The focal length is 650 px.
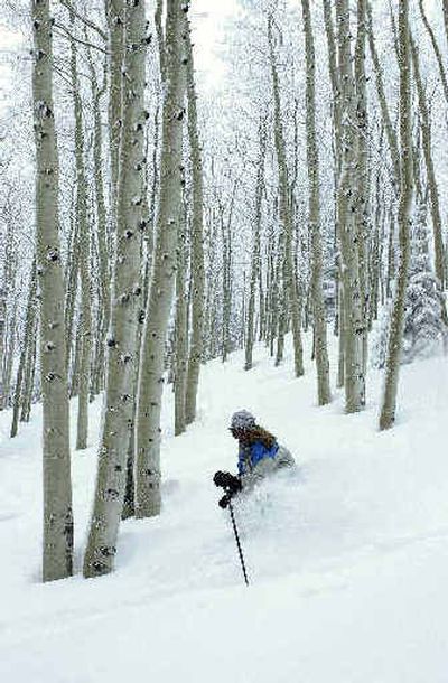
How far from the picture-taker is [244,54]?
19.0 meters

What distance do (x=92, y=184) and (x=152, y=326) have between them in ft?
46.3

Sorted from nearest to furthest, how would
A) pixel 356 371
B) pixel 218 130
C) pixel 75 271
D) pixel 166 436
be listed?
pixel 356 371
pixel 166 436
pixel 75 271
pixel 218 130

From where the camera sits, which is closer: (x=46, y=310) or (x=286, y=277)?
(x=46, y=310)

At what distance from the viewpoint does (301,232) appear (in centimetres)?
2627

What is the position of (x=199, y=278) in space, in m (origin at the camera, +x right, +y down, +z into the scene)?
(-0.47, -1.25, 12.85)

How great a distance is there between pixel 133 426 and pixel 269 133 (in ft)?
53.3

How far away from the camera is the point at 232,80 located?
69.1 ft

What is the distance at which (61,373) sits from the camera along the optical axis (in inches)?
217

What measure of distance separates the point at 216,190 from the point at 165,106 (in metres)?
21.4

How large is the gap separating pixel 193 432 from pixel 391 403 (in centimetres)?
511

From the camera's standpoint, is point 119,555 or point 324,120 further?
point 324,120

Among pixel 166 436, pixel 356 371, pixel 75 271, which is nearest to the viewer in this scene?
pixel 356 371

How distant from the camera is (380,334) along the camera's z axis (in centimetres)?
1384

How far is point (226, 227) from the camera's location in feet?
86.0

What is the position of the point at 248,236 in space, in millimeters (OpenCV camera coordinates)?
(1282, -5575, 34750)

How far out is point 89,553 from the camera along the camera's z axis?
525 centimetres

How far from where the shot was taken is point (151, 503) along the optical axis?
6.68 meters

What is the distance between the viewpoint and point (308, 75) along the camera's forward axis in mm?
11617

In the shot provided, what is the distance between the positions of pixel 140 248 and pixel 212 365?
20832 millimetres

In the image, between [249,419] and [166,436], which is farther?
[166,436]

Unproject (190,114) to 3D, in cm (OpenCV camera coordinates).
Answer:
(-62, -427, 1228)

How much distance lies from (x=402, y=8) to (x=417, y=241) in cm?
686
